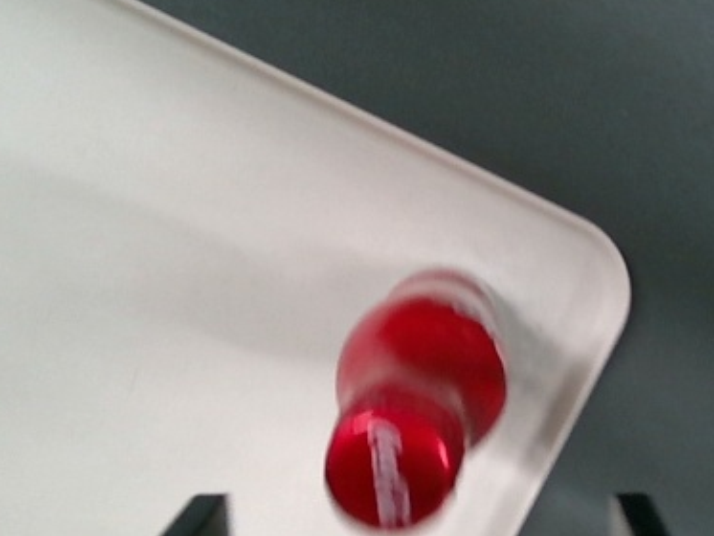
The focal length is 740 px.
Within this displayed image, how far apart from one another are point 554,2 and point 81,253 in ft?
0.777

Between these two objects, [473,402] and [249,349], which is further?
[249,349]

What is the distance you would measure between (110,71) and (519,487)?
0.260 metres

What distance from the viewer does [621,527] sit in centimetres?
12.5

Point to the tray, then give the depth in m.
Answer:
(69, 223), 0.348 m

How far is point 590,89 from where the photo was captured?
312 mm

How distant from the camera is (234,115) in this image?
33.4cm

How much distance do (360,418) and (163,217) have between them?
0.183 metres

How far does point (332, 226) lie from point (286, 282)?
0.032 m

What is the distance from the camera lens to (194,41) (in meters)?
0.334

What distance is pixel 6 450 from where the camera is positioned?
1.181 ft

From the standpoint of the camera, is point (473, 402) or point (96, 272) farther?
point (96, 272)

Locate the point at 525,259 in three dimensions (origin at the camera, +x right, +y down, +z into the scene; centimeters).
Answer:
(7.5, -0.4, 32.0)

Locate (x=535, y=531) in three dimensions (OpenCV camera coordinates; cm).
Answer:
(8.1, 12.0, 32.9)

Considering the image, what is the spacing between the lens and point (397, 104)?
12.75 inches

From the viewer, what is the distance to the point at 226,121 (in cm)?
33.5

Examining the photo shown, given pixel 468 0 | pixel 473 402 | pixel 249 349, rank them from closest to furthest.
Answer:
pixel 473 402 → pixel 468 0 → pixel 249 349

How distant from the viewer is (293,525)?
34.4 centimetres
